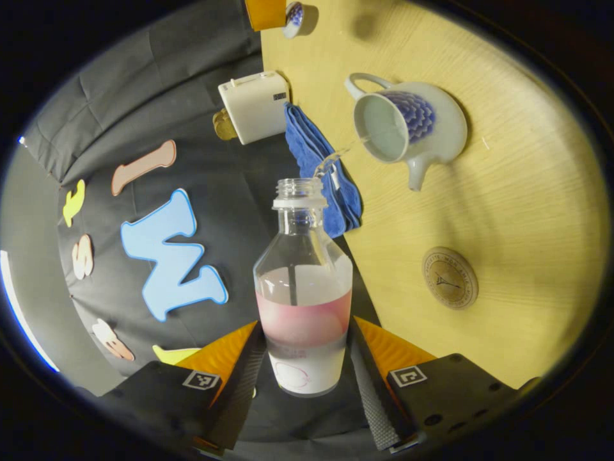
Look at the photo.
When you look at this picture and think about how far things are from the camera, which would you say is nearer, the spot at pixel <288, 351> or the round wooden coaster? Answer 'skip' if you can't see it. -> The spot at pixel <288, 351>.
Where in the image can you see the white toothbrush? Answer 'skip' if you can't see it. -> skip
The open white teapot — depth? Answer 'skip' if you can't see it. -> About 9.6 centimeters.
